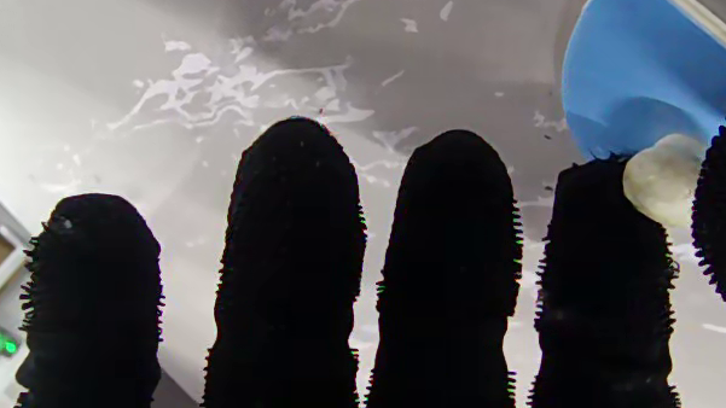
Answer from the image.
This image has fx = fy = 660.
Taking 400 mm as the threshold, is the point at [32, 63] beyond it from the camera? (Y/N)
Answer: N
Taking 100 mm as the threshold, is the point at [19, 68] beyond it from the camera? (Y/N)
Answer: Y
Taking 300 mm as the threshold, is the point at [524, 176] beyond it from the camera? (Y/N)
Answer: N
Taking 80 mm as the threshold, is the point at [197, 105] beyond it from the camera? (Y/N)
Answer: Y
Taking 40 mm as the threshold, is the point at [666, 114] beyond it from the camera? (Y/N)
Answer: Y
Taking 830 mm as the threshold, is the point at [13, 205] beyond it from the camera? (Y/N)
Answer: N
